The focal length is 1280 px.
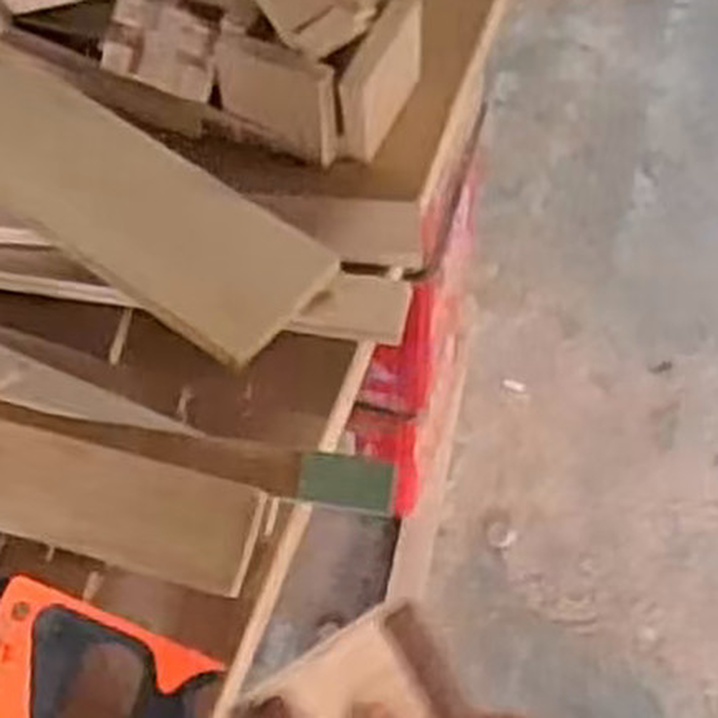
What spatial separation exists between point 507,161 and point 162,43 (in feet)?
3.317

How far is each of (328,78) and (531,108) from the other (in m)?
1.070

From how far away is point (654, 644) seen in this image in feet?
4.956

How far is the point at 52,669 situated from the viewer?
0.664 meters

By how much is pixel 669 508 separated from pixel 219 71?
0.935 meters

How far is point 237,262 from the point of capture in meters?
0.789

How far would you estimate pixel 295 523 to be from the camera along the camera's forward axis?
2.506 ft

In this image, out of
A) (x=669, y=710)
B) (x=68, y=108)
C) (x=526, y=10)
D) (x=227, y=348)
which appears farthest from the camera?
(x=526, y=10)

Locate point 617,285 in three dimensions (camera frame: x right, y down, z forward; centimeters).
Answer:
(35.2, -10.0, 175.0)

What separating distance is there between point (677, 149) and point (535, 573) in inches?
26.25

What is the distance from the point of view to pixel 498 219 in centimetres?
177.3

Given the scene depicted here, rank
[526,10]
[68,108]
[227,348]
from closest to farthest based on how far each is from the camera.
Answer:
[227,348] < [68,108] < [526,10]

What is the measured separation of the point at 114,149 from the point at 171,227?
70 millimetres

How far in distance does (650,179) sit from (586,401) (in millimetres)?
361

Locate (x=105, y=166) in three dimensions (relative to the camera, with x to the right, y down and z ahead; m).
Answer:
(-0.162, -0.123, 0.814)

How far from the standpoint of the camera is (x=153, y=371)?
2.595 feet

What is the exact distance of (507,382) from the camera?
5.439 ft

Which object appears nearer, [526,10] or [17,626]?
[17,626]

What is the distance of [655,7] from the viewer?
1.900 m

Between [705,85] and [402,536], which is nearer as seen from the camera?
[402,536]

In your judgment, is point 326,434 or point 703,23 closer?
point 326,434

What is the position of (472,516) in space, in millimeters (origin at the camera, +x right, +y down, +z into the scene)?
(139, 194, 1585)

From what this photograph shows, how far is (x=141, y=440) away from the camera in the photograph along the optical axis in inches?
28.20
